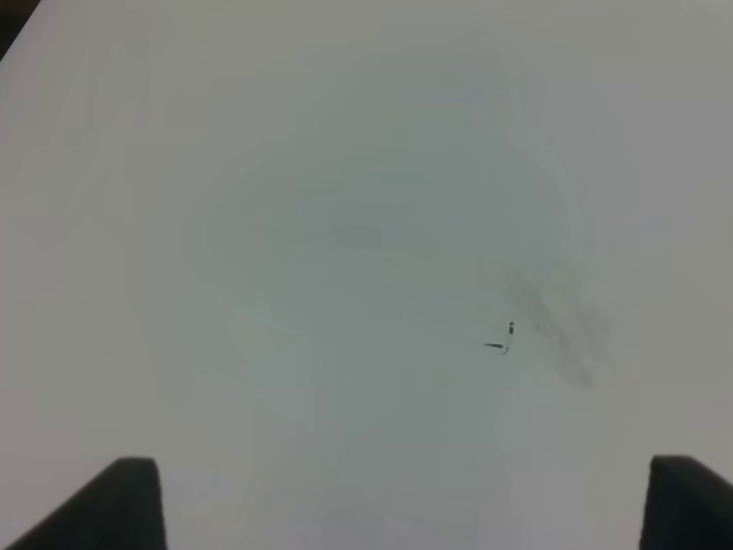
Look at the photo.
Taking depth into account, what's the distance between point column 455, row 35 and point column 227, row 252 in centimeters? Roughly is fine. Use a full sentence. Answer: A straight line from point column 455, row 35 to point column 227, row 252 would be 22 cm long.
Determine the distance from point column 108, row 379 to point column 237, row 400. (Unit: centimeters) Roughly is fine. Use a full sentence. Answer: Measured in 3D, the distance from point column 108, row 379 to point column 237, row 400 is 6 cm.
how far point column 186, row 416 from point column 484, row 141
(Unit: centimeters) Roughly is fine. Use a full sentence. Answer: The straight-line distance between point column 186, row 416 and point column 484, row 141 is 24 cm.
How far back from the lens is point column 237, row 400 in centimeters? Roughly is fine. Use a full sentence. Answer: Measured from the camera, point column 237, row 400 is 38 cm away.
